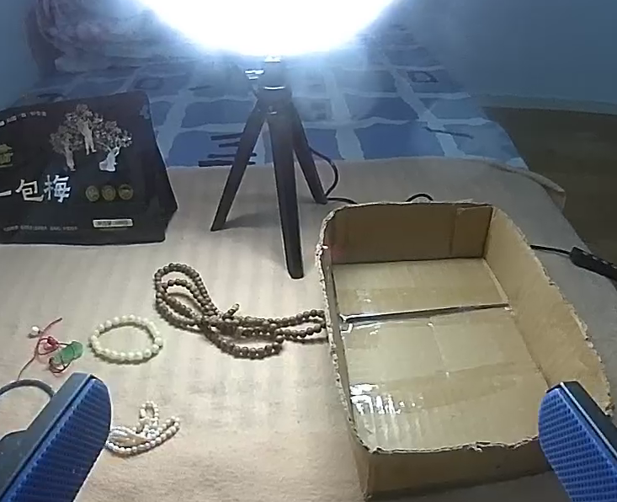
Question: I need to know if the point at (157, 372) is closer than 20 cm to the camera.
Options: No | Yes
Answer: No

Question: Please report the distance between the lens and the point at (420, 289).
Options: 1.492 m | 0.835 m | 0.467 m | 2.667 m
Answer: 0.467 m

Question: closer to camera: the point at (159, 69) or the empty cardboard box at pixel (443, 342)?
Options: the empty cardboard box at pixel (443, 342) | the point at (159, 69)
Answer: the empty cardboard box at pixel (443, 342)

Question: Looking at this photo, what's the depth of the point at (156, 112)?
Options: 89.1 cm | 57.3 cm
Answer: 89.1 cm

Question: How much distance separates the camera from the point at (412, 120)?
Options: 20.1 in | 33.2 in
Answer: 33.2 in

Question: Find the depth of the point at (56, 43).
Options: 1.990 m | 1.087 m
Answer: 1.087 m

